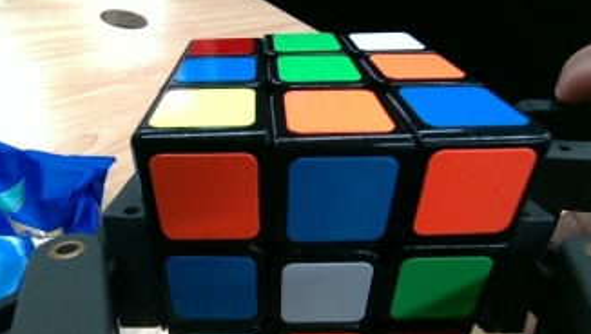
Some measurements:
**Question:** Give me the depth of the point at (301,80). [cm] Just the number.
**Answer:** 7.5

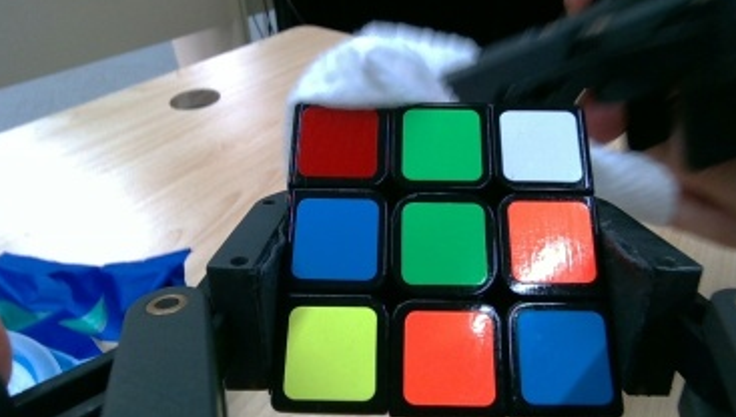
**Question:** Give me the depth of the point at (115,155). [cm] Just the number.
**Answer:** 36.5

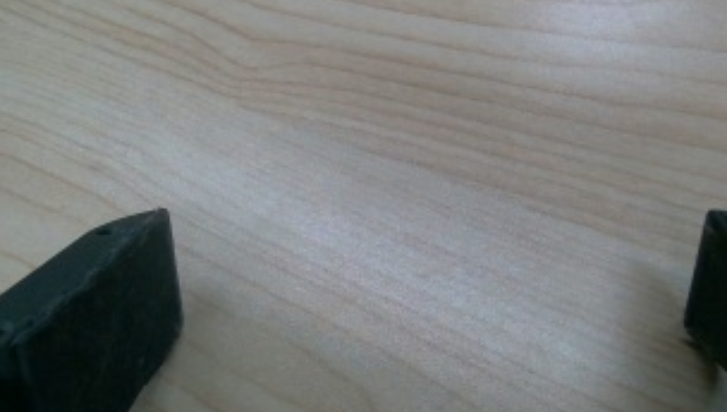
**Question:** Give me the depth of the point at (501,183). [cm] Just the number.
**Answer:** 10.7

